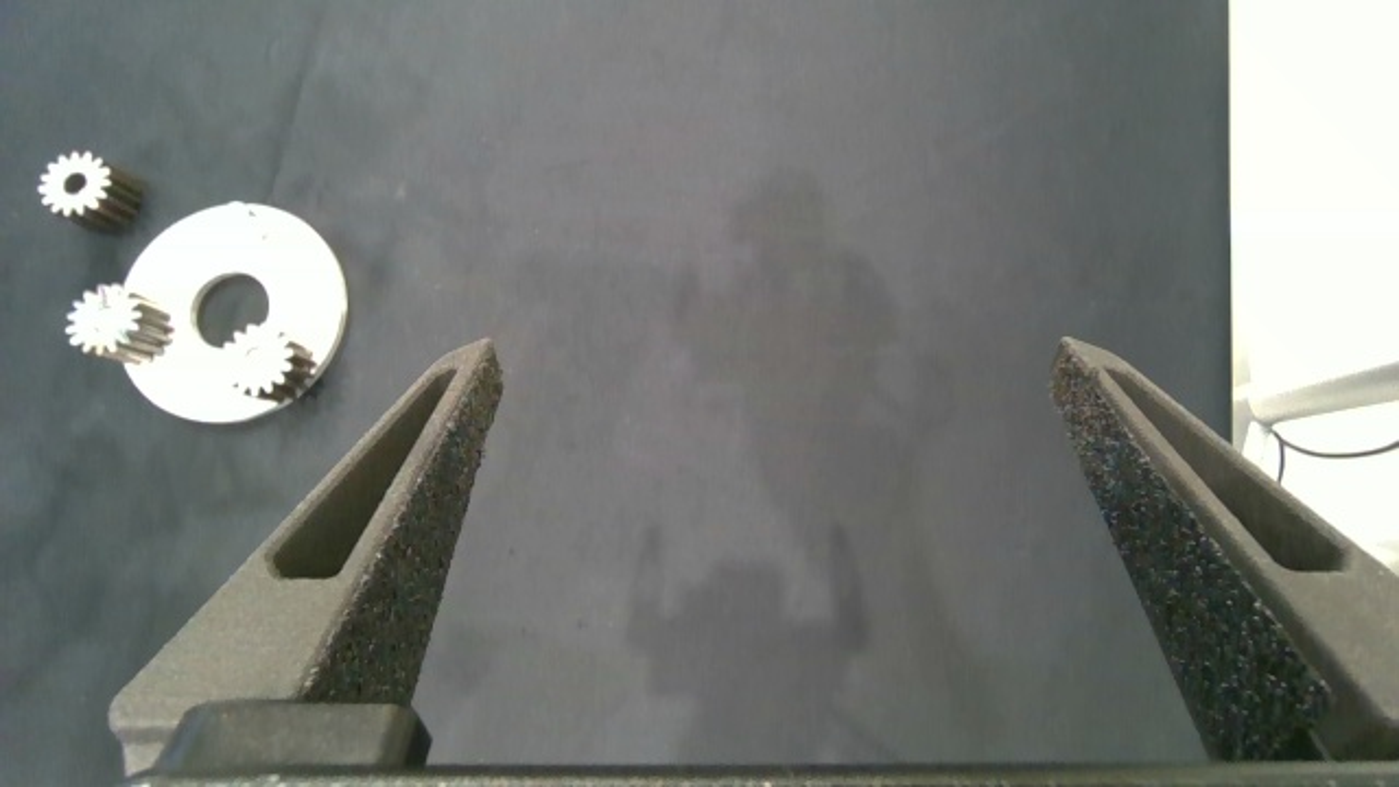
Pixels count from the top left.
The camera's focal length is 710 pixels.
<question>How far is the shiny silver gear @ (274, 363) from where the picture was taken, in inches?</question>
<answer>16.2 inches.</answer>
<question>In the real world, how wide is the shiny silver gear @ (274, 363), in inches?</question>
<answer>2.0 inches.</answer>
